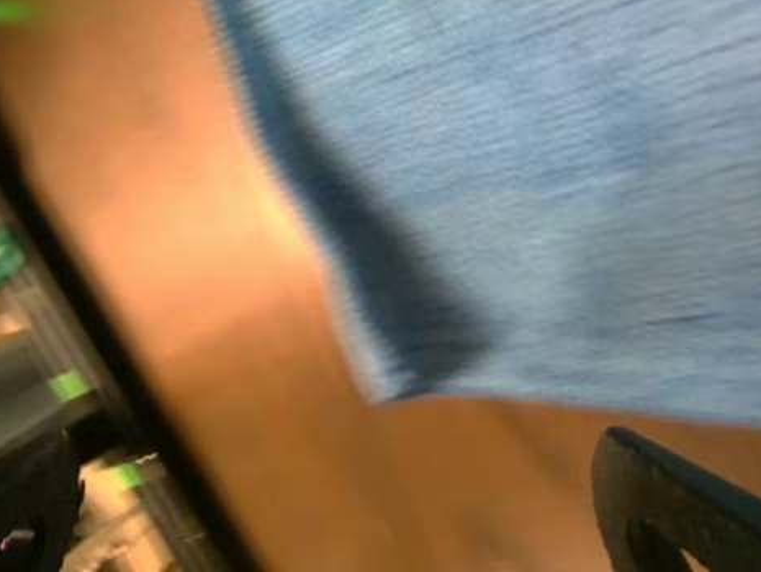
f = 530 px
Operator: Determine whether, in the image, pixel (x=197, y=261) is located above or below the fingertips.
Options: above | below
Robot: above
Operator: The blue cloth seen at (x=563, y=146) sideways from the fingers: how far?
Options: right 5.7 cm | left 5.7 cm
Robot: right 5.7 cm
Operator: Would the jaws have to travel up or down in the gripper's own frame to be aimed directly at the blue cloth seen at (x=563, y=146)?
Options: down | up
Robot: up
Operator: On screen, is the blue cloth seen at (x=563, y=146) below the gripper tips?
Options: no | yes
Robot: no
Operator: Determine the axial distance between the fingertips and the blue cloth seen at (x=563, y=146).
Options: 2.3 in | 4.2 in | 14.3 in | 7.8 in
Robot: 2.3 in
